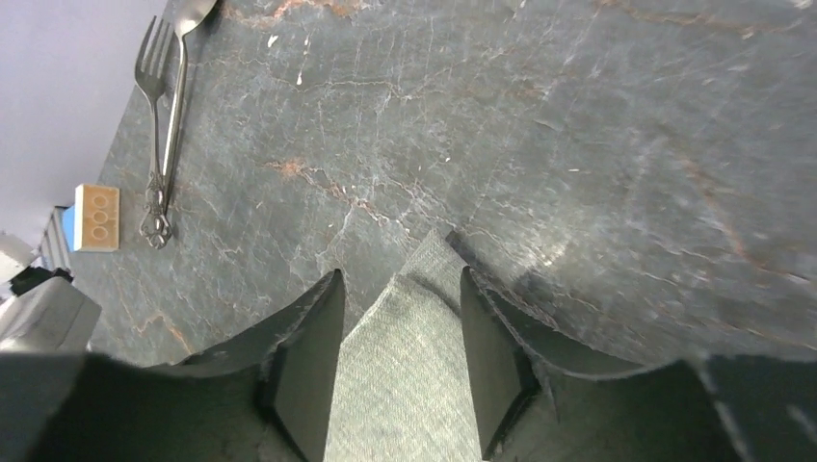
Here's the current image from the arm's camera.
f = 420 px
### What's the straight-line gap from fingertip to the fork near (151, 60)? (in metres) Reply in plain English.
The separation between the fingertips and the fork near (151, 60) measures 0.353m.

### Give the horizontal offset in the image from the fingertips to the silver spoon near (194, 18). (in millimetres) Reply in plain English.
The side offset from the fingertips to the silver spoon near (194, 18) works out to 167mm left.

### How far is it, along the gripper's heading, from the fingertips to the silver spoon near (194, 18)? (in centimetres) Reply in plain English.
Counting only the direction the gripper points, the silver spoon near (194, 18) is ahead of the jaw tips by 25.8cm.

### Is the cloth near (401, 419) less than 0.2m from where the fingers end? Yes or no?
yes

